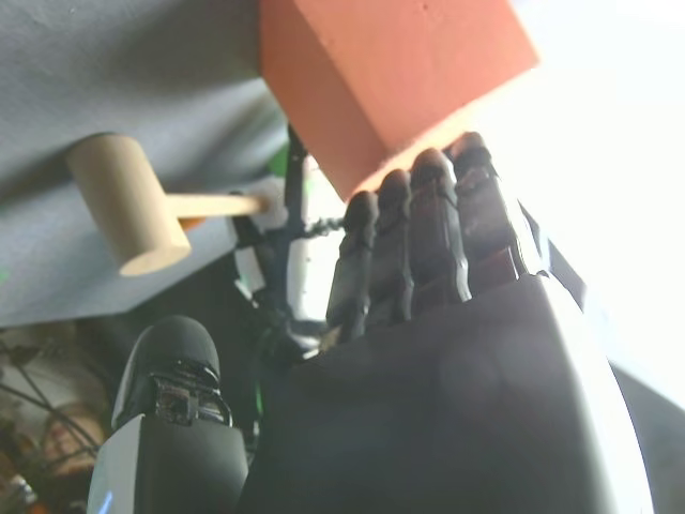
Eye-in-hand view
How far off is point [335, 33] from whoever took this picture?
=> 15.3 centimetres
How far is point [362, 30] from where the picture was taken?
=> 15.6 centimetres
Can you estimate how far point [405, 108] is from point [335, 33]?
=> 4.4 centimetres
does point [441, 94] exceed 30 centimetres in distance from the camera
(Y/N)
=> N
